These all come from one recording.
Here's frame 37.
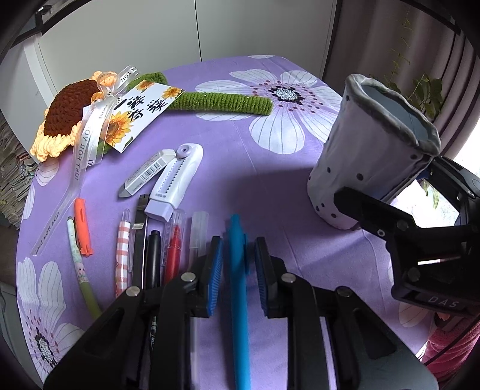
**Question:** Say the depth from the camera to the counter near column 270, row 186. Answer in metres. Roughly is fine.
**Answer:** 0.16

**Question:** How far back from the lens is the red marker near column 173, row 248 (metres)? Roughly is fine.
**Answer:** 0.12

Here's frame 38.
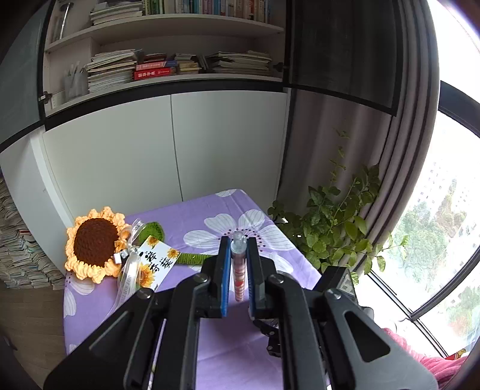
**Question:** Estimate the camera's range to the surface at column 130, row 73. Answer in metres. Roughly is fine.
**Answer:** 0.46

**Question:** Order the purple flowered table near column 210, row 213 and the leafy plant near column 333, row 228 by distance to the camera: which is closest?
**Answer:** purple flowered table

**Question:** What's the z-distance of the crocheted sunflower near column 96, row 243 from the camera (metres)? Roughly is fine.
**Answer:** 0.30

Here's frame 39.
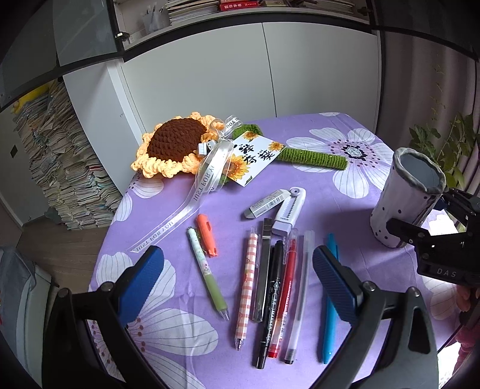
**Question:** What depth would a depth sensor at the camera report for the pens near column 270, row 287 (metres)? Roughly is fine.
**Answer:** 0.17

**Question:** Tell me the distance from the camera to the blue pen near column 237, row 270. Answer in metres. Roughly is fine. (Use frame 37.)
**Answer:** 0.11

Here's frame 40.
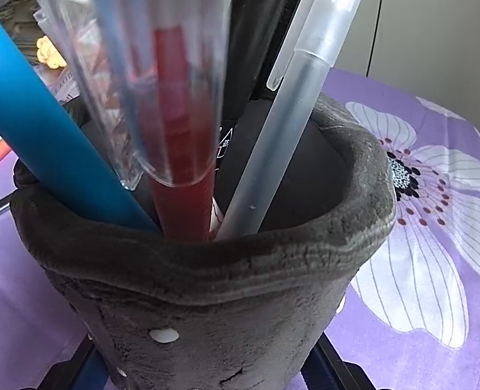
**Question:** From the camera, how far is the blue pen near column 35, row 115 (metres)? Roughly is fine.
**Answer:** 0.05

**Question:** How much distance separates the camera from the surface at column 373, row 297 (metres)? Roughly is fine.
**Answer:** 0.15

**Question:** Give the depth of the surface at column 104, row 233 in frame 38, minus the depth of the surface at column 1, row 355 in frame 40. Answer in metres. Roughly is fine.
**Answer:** 0.22

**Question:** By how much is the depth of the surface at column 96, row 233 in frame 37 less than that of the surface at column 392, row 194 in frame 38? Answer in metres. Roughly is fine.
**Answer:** 0.39

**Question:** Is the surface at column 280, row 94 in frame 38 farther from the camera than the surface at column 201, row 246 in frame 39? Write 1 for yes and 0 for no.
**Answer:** 1

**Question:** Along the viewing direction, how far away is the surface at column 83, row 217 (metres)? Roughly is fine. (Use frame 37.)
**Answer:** 0.13

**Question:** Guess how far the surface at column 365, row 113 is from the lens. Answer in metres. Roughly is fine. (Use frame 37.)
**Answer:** 0.06

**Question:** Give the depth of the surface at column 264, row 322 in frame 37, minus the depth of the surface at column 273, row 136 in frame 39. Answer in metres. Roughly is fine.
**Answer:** -0.29

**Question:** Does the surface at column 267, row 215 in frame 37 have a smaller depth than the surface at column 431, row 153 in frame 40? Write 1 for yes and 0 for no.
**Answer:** 1

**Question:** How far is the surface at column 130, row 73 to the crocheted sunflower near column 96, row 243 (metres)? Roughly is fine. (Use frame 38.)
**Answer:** 0.57

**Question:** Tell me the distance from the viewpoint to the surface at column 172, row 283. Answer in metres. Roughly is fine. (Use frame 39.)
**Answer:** 0.19

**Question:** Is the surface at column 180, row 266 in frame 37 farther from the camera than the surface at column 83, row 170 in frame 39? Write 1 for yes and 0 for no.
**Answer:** 0

